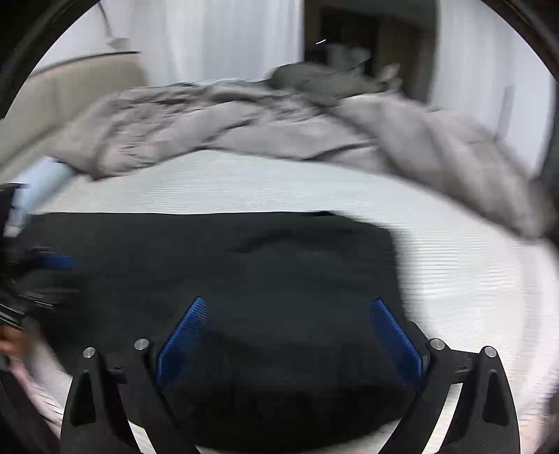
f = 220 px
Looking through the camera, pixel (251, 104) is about 63 cm away.
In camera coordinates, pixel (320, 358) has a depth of 15 cm.
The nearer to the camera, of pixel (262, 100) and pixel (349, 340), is pixel (349, 340).
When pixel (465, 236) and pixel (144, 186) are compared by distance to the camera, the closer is pixel (465, 236).
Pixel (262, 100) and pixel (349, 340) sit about 73 cm from each other.
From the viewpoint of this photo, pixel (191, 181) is 46 cm away.
